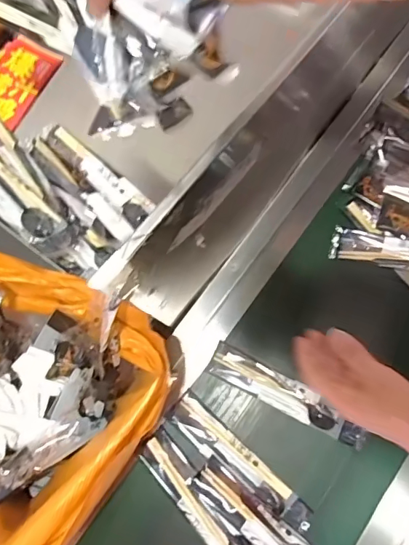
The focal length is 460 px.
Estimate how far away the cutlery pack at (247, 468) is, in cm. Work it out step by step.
Endpoints: (177, 403), (308, 527)
Actual size ≈ 24.5 cm
Size in pixels = √((308 - 177)² + (527 - 403)²) = 180 px
Distance from the camera = focal length · actual size / size in pixels = 460 · 24.5 / 180 = 62.6 cm
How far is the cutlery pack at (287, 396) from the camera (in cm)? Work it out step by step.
Endpoints: (213, 354), (365, 438)
Actual size ≈ 24.4 cm
Size in pixels = √((365 - 213)² + (438 - 354)²) = 174 px
Distance from the camera = focal length · actual size / size in pixels = 460 · 24.4 / 174 = 64.5 cm
